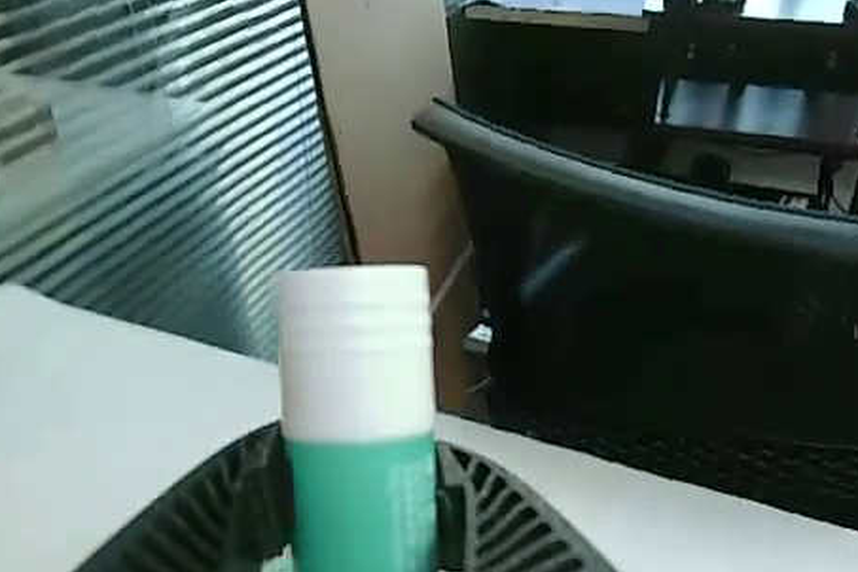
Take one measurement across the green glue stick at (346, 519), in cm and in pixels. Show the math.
Real span ≈ 2.1 cm
Edge pixels: (294, 522), (436, 516)
Apparent span = √((436 - 294)² + (522 - 516)²) = 142 px
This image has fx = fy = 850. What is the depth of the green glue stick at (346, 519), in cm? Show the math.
Depth = focal length · real span / apparent span = 850 · 2.1 / 142 = 12.6 cm
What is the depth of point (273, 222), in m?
1.22
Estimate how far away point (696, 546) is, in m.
0.52
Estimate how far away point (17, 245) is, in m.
0.87
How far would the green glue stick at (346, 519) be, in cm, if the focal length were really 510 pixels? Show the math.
Depth = focal length · real span / apparent span = 510 · 2.1 / 142 = 7.5 cm
